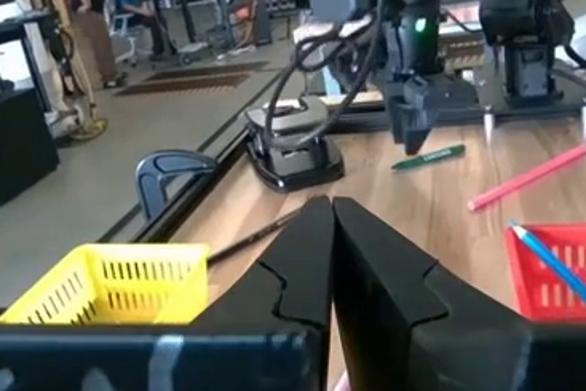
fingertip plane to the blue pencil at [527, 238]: 0.168 meters
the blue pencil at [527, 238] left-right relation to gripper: right
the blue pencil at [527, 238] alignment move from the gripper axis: right: 0.129 meters, then down: 0.106 meters
